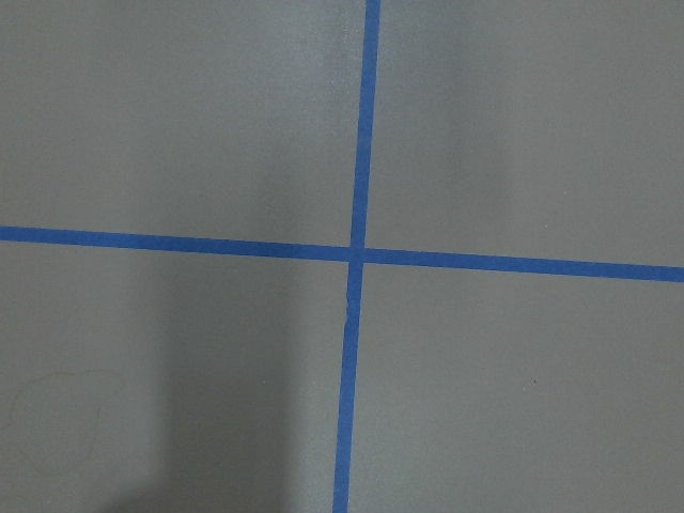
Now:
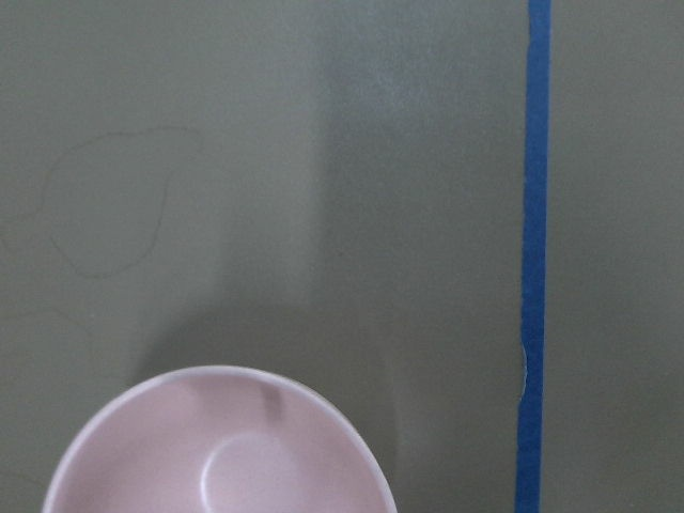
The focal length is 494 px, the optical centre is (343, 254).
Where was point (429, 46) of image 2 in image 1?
[280, 335]
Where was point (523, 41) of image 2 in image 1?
[338, 333]
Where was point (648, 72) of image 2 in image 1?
[413, 356]
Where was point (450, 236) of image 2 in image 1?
[290, 458]
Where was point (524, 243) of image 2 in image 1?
[335, 462]
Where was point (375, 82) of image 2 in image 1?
[246, 357]
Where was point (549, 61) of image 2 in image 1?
[354, 347]
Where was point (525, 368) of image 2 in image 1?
out of view
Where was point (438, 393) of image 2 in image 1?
out of view
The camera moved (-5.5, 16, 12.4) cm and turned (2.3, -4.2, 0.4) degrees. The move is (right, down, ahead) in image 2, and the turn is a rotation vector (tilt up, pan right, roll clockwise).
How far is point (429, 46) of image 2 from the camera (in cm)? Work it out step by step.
In image 1: (280, 335)
Lens distortion: small
With the camera's turn undone = (280, 335) rotated by (-2.3, 4.2, -0.4) degrees = (317, 355)
Disparity in y = 355 - 46 = 309 px
Pixels from centre = 355 - 254 = 101 px
Depth = (focal length · move down - pixels from centre · move ahead) / disparity = (494 · 16 - 101 · 12.4) / 309 = (7904 - 1252.4) / 309 = 6651.6 / 309 = 21.5 cm
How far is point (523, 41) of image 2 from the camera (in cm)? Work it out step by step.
In image 1: (338, 333)
Lens distortion: small
With the camera's turn undone = (338, 333) rotated by (-2.3, 4.2, -0.4) degrees = (375, 354)
Disparity in y = 354 - 41 = 313 px
Pixels from centre = 354 - 254 = 100 px
Depth = (focal length · move down - pixels from centre · move ahead) / disparity = (494 · 16 - 100 · 12.4) / 313 = (7904 - 1240) / 313 = 6664 / 313 = 21.3 cm
